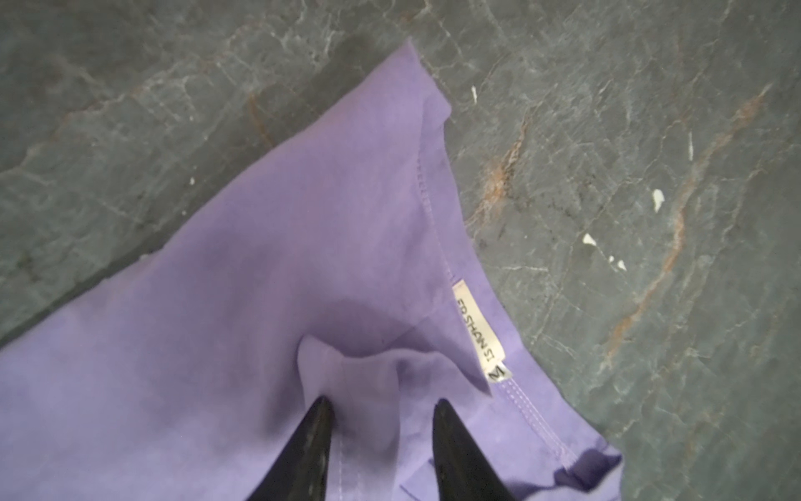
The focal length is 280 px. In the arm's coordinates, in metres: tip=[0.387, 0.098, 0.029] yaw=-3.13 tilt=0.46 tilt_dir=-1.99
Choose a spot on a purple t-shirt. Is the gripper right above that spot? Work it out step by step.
Purple t-shirt: at (296, 299)
Spot straight below the gripper: (369, 379)
Gap right in the image ~ -0.029 m
Gap up in the image ~ 0.032 m
Image right, in the arm's axes = (cos(yaw), sin(yaw)) = (cos(-3.13), sin(-3.13)) = (-1.000, -0.012)
Image up, in the arm's axes = (-sin(yaw), cos(yaw)) = (0.012, -1.000)
Move = gap right * image right + gap up * image up = -0.029 * (-1.000, -0.012) + 0.032 * (0.012, -1.000) = (0.029, -0.032) m
New position = tip + move = (0.387, 0.098) + (0.029, -0.032) = (0.416, 0.066) m
Distance to move = sqrt(0.029**2 + (-0.032)**2) = 0.043 m
Lined up (within 0.02 m)? 0.043 >= 0.02, so no
